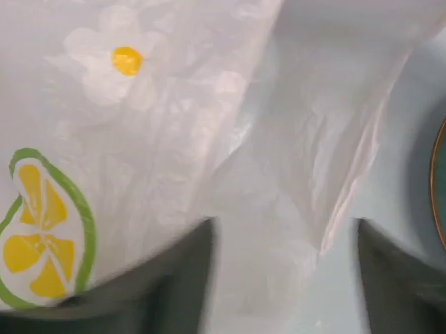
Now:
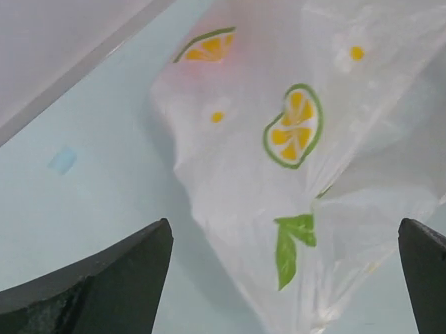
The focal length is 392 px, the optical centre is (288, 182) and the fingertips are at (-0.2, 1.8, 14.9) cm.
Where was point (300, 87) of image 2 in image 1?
[28, 155]
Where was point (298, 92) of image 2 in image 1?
[29, 163]
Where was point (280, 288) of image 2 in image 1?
out of view
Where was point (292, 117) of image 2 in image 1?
[34, 212]
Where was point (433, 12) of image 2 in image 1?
out of view
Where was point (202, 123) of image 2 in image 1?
out of view
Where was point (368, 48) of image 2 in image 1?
[148, 45]
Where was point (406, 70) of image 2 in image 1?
[232, 64]
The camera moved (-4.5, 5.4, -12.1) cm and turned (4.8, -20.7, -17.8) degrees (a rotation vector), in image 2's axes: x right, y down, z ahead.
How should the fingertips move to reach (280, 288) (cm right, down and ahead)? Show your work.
Match in image 1: out of view, so can't triangulate
Estimated depth ≈ 31.3 cm
Right of the camera = (x − centre x) × depth / focal length = (280 − 288) × 31.3 / 392 = -0.6 cm
Down from the camera = (y − centre y) × depth / focal length = (288 − 182) × 31.3 / 392 = 8.5 cm
From the fingertips = (right, down, depth) − fingertips = (-0.6, 8.5, 31.3) − (-0.2, 1.8, 14.9) = (-0.4, 6.7, 16.4) cm
If I closed now, would that point be between the fingertips? no
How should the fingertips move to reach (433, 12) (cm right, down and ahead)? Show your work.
Match in image 1: out of view, so can't triangulate
Estimated depth ≈ 28.9 cm
Right of the camera = (x − centre x) × depth / focal length = (433 − 288) × 28.9 / 392 = 10.7 cm
Down from the camera = (y − centre y) × depth / focal length = (12 − 182) × 28.9 / 392 = -12.5 cm
From the fingertips = (right, down, depth) − fingertips = (10.7, -12.5, 28.9) − (-0.2, 1.8, 14.9) = (10.9, -14.3, 14.0) cm
If I closed now, would that point be between the fingertips? no
